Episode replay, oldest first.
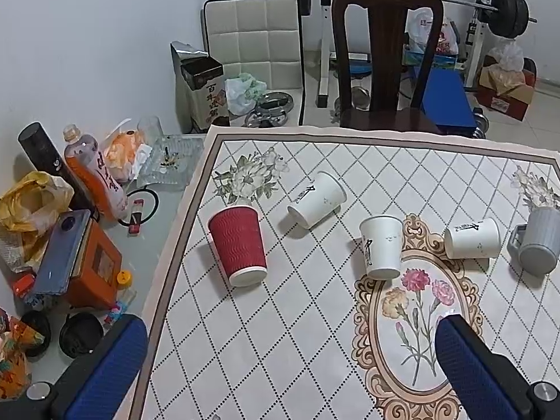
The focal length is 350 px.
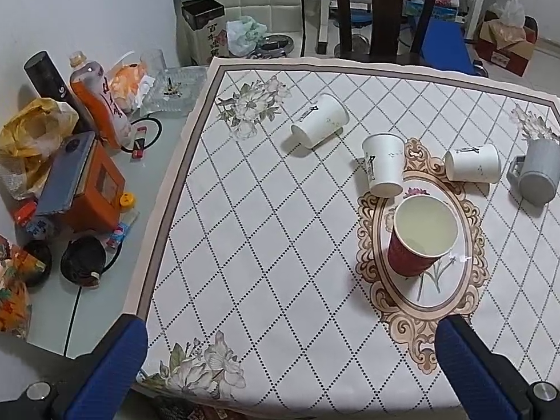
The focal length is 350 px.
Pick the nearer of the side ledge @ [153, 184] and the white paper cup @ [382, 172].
the white paper cup
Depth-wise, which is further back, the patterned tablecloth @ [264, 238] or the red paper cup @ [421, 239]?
the patterned tablecloth
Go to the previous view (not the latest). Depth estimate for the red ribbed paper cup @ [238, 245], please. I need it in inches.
20.9 inches
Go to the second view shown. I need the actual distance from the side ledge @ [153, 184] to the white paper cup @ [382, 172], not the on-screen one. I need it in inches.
15.8 inches
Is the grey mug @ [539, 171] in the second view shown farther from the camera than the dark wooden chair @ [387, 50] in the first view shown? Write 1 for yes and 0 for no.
0
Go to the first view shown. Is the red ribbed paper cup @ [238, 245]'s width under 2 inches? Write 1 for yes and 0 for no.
0
